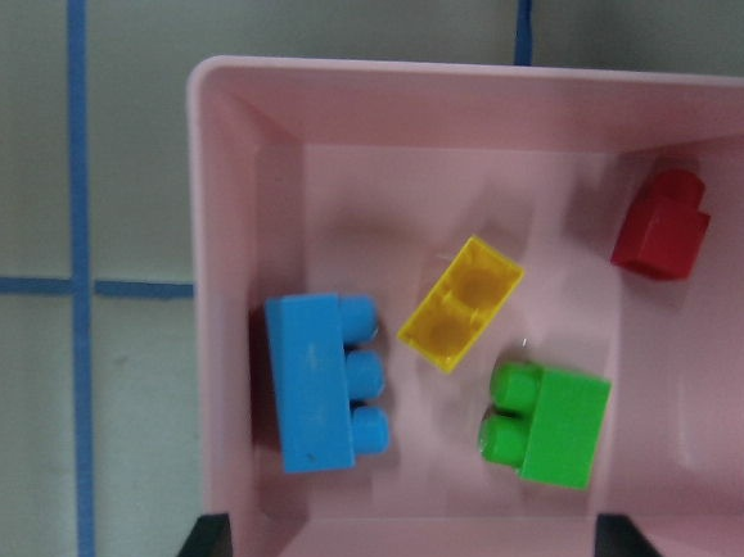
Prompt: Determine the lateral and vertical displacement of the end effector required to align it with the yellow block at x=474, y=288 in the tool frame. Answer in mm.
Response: 48 mm to the right, 48 mm up

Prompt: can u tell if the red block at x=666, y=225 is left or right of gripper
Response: right

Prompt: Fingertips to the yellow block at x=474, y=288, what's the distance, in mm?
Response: about 215 mm

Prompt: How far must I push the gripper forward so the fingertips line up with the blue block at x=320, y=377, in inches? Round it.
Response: about 7 in

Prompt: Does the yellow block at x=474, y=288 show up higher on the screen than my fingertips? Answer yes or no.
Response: yes

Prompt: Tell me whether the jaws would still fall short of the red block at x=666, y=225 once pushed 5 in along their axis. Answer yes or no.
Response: yes

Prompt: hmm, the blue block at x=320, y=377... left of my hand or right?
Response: left

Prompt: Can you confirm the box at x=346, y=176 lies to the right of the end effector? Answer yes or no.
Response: no

